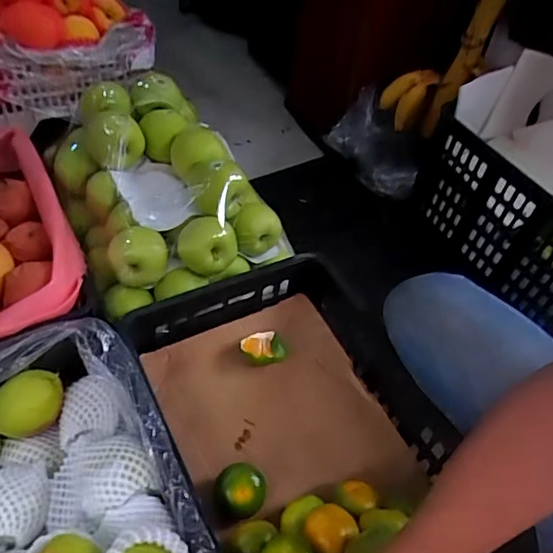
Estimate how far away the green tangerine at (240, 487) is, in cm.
61.1
